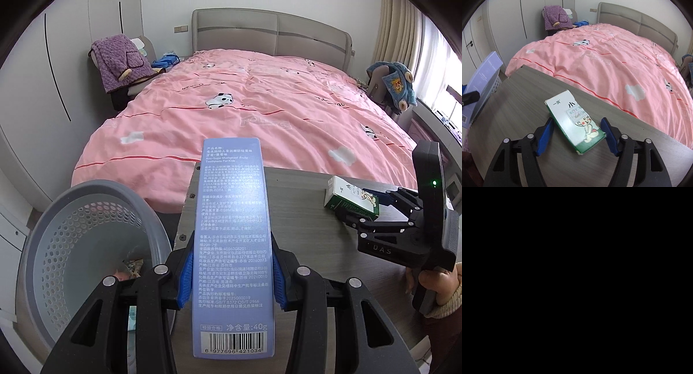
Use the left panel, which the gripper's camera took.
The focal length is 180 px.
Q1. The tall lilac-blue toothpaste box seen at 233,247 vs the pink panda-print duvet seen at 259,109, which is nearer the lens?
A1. the tall lilac-blue toothpaste box

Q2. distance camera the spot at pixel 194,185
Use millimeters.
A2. about 230 millimeters

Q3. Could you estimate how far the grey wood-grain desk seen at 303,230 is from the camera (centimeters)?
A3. about 19.4 centimeters

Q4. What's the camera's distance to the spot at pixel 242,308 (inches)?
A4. about 3.0 inches

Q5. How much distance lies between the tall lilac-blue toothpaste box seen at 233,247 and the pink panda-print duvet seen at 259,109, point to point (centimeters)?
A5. about 51.1 centimeters

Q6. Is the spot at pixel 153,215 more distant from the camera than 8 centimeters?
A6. yes

